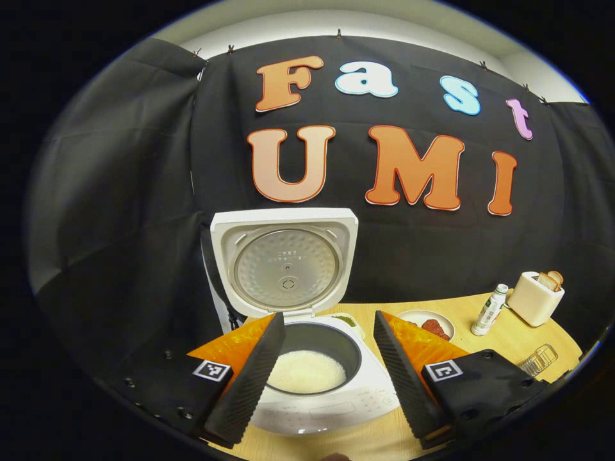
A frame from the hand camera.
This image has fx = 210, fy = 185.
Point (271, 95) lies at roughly 63.6 cm from the camera.
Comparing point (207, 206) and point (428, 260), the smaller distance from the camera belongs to point (428, 260).
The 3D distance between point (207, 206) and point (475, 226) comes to 110.7 cm.
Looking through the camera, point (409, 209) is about 62.4 cm away.
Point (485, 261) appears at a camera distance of 60.5 cm.
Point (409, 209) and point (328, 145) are 36.9 cm apart.
